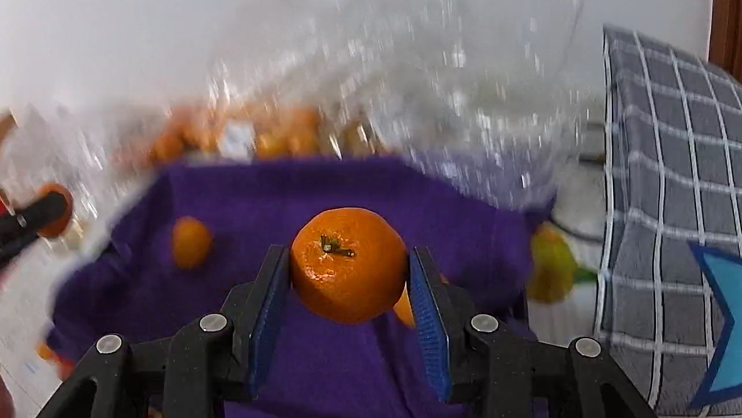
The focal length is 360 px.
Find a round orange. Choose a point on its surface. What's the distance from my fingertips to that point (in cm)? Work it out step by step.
Where the fingertips would meet: pixel (351, 263), depth ≈ 12.9 cm
Round orange: pixel (346, 255), depth ≈ 10.7 cm
Forward = object depth - fingertip depth = 10.7 - 12.9 = -2.2 cm
Right of the fingertips ≈ -0.2 cm
Down from the fingertips ≈ -0.9 cm
Distance = √(forward² + right² + down²) = √((-2.2)² + (-0.2)² + (-0.9)²) = 2.4 cm
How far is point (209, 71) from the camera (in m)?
0.42
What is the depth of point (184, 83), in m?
0.49
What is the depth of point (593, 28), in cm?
33.4
